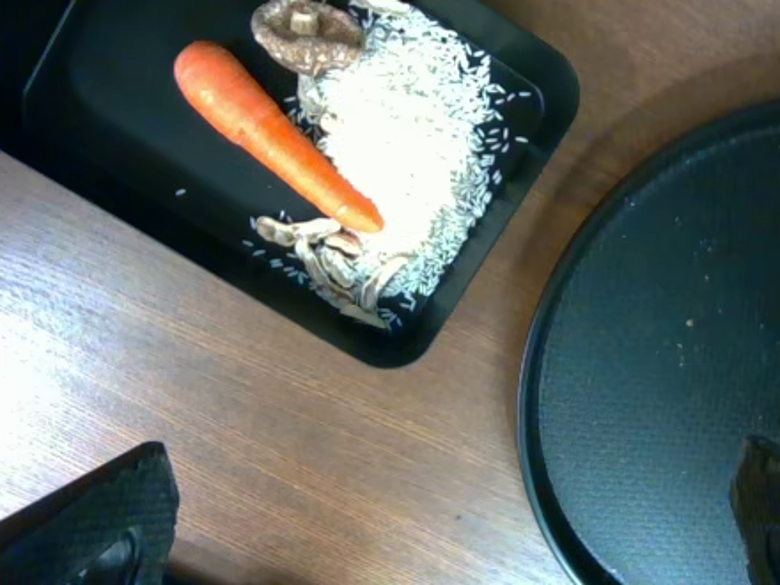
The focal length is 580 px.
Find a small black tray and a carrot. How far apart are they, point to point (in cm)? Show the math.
Small black tray: pixel (15, 71), depth ≈ 30.1 cm
Carrot: pixel (272, 133), depth ≈ 29.7 cm
Offset across the image ≈ 14.2 cm
Depth offset = 30.1 - 29.7 = 0.4 cm
Distance = √(offset across the image² + depth offset²) = √(14.2² + 0.4²) = 14.2 cm
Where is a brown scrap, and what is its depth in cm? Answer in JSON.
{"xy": [304, 27], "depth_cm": 29.4}
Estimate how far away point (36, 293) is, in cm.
32.6
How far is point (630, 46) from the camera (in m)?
0.33
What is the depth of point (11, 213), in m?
0.32
